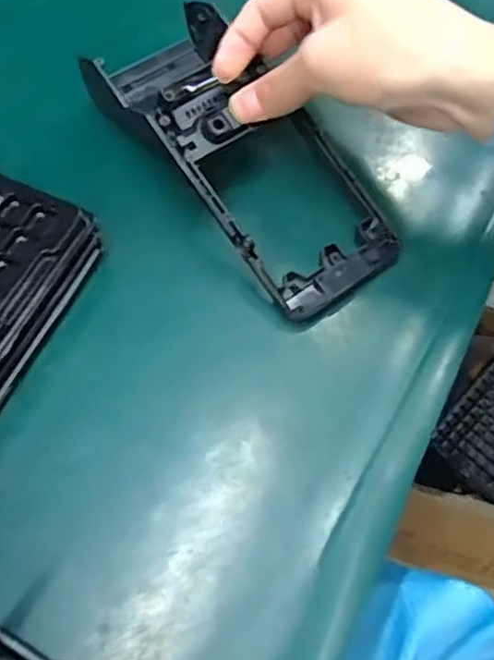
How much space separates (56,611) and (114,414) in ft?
0.274

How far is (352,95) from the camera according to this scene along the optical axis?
0.296m

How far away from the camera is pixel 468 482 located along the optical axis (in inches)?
32.75

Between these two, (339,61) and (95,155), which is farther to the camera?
(95,155)

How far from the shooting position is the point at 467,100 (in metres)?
0.282

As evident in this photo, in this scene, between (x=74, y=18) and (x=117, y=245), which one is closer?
(x=117, y=245)

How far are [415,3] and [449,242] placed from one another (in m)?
0.125

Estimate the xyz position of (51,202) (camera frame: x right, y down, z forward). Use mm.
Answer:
(-89, -58, 321)

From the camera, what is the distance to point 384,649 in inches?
18.04

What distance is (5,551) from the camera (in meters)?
0.281

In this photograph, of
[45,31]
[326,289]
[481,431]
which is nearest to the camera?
[326,289]

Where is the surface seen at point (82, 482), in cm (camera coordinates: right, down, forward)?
(-6.9, 6.3, 30.3)

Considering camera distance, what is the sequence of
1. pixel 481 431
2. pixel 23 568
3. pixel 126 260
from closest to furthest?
pixel 23 568 < pixel 126 260 < pixel 481 431

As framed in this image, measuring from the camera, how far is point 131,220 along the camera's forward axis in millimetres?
376

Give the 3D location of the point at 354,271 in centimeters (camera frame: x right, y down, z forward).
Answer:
(5.1, -2.8, 33.4)

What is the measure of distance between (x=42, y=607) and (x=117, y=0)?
14.73 inches

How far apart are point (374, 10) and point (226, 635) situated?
25.6 centimetres

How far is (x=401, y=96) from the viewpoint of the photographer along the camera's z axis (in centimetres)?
29.1

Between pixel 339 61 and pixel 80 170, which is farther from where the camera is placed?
pixel 80 170

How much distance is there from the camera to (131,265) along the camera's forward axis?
14.33 inches

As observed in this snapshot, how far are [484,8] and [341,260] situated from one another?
238 mm

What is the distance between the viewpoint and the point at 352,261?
0.336 meters

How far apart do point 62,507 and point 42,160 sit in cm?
20.3
